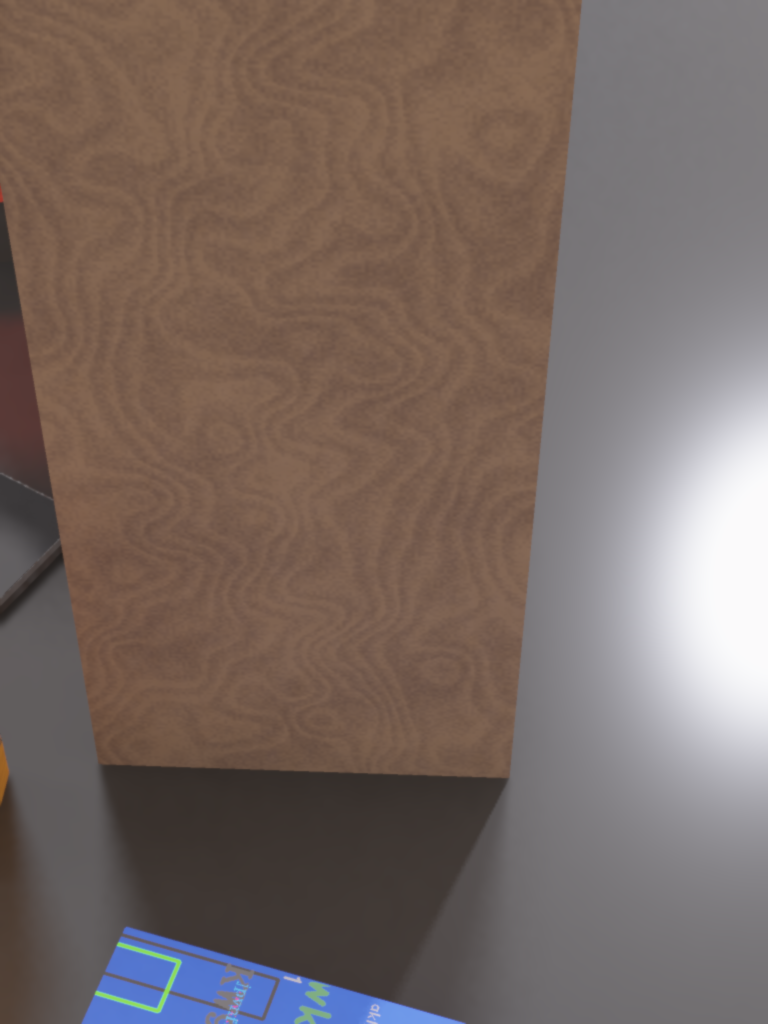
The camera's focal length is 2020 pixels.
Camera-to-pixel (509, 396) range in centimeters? 68.3
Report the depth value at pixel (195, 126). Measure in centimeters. 60.4
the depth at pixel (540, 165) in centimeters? 61.0
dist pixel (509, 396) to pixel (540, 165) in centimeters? 9.8
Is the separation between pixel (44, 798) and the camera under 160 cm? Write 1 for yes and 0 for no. 1
